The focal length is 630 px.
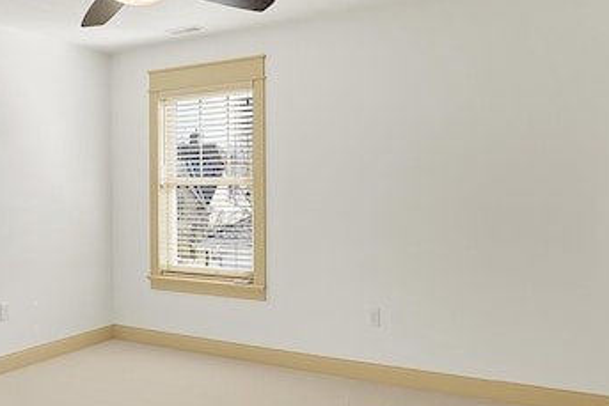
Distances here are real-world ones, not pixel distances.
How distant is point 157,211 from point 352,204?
5.84 ft

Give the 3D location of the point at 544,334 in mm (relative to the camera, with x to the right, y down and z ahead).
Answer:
(1438, 794, 3988)

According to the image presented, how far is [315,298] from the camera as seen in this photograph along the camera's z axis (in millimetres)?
4654

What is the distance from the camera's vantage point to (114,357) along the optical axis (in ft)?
16.2

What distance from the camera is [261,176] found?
15.7ft

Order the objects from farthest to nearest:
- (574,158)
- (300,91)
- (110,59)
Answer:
(110,59)
(300,91)
(574,158)

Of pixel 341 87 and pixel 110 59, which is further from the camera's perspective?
pixel 110 59

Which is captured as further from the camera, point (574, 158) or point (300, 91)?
point (300, 91)

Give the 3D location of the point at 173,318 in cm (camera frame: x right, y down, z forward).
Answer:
(-111, 97, 526)

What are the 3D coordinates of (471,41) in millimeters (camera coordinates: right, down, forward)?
(1048, -1029, 4106)

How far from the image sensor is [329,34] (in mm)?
4528

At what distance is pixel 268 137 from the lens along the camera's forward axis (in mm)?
4771

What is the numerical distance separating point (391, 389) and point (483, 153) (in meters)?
1.66

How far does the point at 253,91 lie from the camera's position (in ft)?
15.8

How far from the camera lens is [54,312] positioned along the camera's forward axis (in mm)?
4956

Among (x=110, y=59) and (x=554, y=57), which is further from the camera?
(x=110, y=59)

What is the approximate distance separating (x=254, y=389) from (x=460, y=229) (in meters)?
1.71

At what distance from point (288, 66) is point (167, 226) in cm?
174

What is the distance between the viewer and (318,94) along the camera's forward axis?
15.0ft

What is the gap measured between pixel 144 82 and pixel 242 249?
168cm

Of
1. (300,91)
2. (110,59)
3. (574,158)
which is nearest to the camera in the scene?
(574,158)

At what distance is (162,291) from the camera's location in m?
5.31

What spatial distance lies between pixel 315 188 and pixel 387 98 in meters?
0.83
